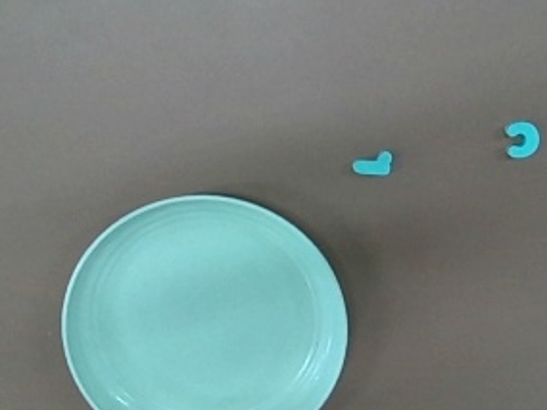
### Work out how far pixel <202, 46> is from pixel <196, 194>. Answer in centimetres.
10.1

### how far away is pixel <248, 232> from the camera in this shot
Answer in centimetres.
51.9

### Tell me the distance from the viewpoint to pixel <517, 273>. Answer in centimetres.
53.4

